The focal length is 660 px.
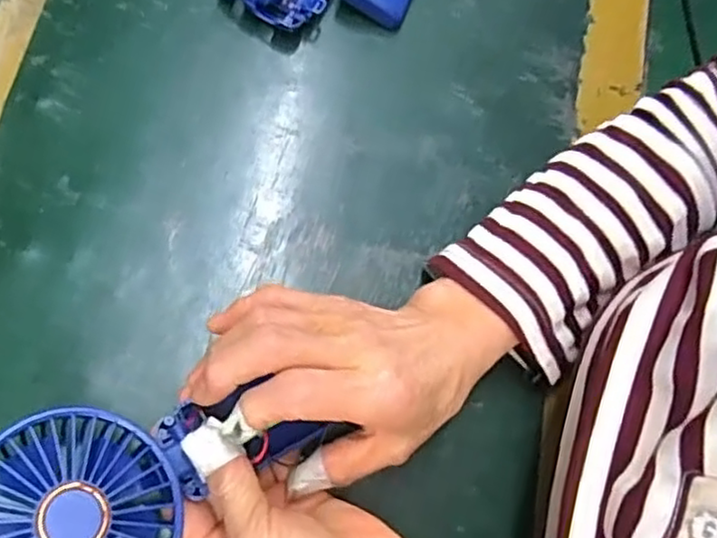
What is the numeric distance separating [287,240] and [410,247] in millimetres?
71

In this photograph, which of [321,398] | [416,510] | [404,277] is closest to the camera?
[321,398]

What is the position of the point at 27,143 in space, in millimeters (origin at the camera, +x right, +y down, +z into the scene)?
(-190, -73, 358)

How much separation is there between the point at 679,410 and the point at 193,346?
8.86 inches

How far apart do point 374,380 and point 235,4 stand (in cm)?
27.0

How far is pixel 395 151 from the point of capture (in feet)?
1.315

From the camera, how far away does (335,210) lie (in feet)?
1.257

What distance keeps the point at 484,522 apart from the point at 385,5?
30.5cm

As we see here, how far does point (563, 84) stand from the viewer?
17.17 inches

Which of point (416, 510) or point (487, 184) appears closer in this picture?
point (416, 510)

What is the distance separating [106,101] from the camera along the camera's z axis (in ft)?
1.223

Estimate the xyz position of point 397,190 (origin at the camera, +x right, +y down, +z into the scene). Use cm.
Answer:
(2.1, -4.6, 39.5)

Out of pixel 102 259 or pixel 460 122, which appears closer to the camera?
pixel 102 259

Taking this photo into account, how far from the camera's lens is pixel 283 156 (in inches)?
15.22

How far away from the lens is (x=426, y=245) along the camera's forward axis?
386 mm

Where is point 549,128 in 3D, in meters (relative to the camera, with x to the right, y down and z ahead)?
(0.114, -0.086, 0.423)

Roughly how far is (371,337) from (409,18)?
235mm

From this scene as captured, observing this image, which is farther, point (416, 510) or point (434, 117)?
point (434, 117)

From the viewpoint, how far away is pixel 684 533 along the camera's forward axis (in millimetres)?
243

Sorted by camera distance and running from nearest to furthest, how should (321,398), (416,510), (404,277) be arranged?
(321,398) < (416,510) < (404,277)

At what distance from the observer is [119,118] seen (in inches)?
14.63

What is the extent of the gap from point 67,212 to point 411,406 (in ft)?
0.704

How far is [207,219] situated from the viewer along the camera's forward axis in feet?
1.202
